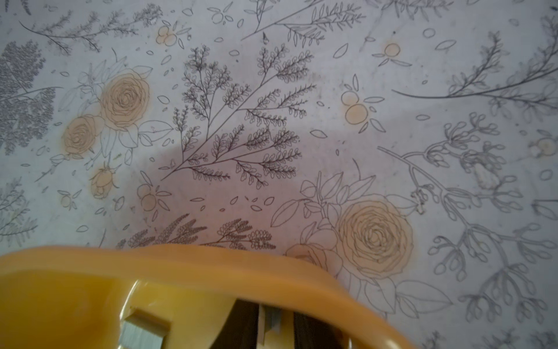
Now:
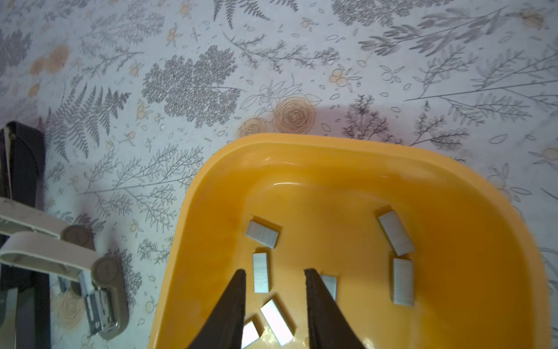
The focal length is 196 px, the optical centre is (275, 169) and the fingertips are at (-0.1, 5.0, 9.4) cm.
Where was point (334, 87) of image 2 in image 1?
[163, 49]
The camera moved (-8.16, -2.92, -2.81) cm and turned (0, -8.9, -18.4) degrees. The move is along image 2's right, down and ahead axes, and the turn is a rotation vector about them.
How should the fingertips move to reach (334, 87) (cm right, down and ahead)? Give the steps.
In image 1: (163, 49)
Lens distortion: small
Corrected for the turn = (163, 49) rotated by (0, 8.9, 18.4) degrees = (240, 33)
Shift in x = 240 - 334 = -94 px
Pixels from centre = 240 - 275 = -35 px
Depth = (focal length · move right - pixels from centre · move ahead) / shift = (196 · (-8.16) - (-35) · (-2.81)) / (-94) = (-1599.36 - 98.35) / (-94) = -1697.71 / (-94) = 18.1 cm
Right of the camera ≈ 5.5 cm
Down from the camera ≈ -7.1 cm
Offset = (right, down, depth) - fingertips = (5.5, -7.1, 18.1) - (-0.1, 5.0, 9.4) = (5.6, -12.1, 8.7) cm
Is that point where the fingertips would close? no
